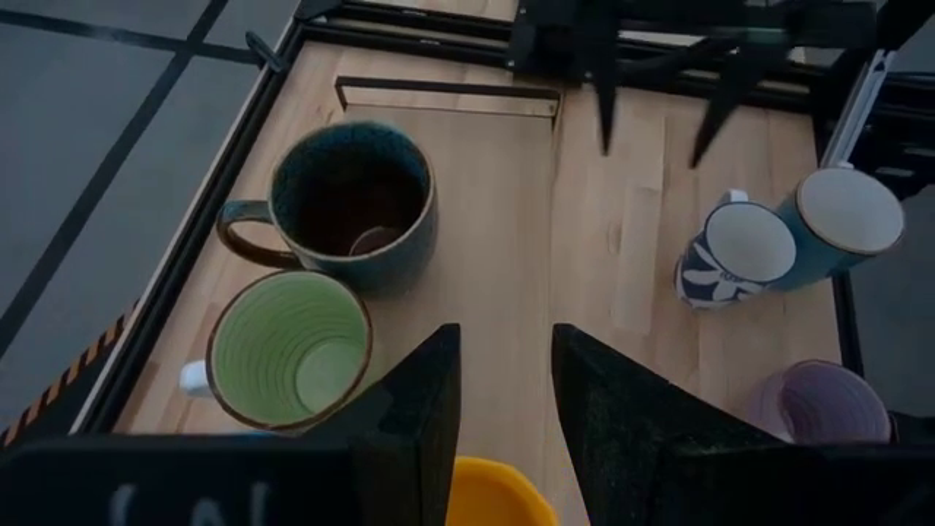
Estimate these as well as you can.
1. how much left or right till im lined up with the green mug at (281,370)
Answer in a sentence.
The left/right displacement of the green mug at (281,370) relative to the tool tip is 4.9 inches to the left.
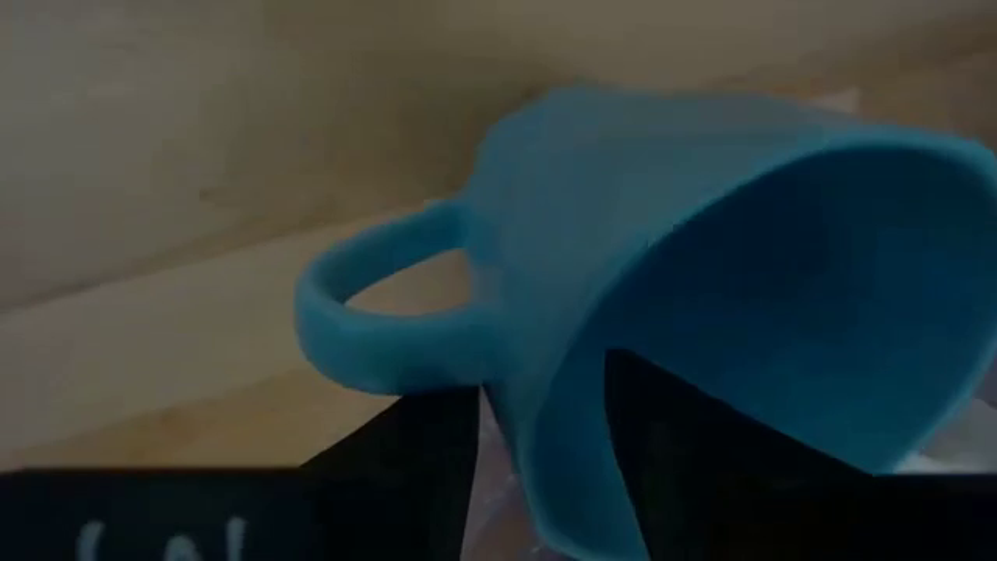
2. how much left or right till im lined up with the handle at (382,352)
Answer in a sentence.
The left/right displacement of the handle at (382,352) relative to the tool tip is 1.1 inches to the left.
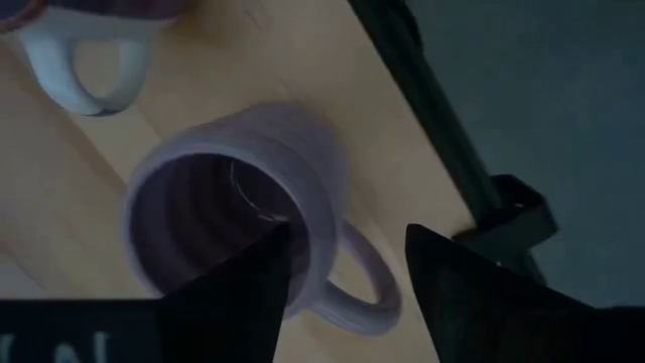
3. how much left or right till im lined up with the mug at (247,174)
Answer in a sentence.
The left/right displacement of the mug at (247,174) relative to the tool tip is 2.3 inches to the left.
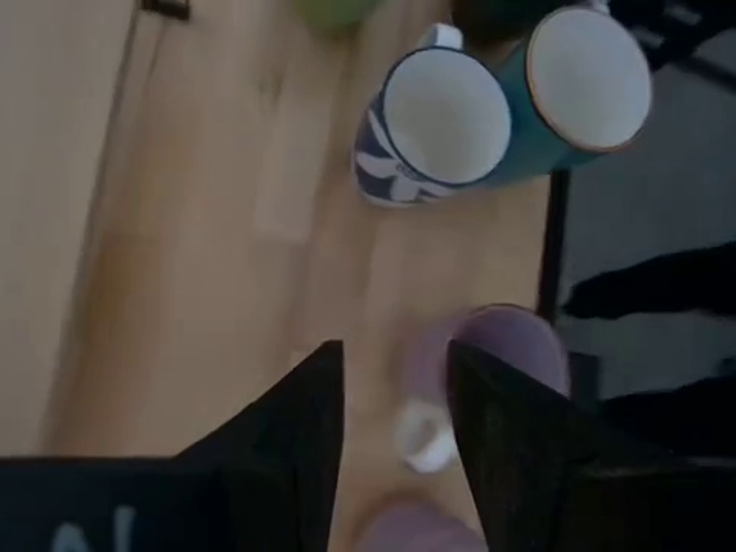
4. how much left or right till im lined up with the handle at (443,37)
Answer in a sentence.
The left/right displacement of the handle at (443,37) relative to the tool tip is 1.6 inches to the right.
